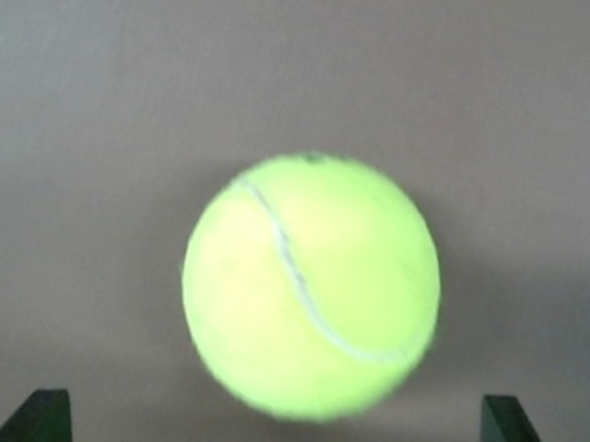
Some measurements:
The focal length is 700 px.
From the camera, how far is the ball?
1: 17.1 centimeters
2: 30.2 centimeters
-> 1
What's the lateral misalignment of the ball relative to the jaws?
-> 0.7 centimeters to the right
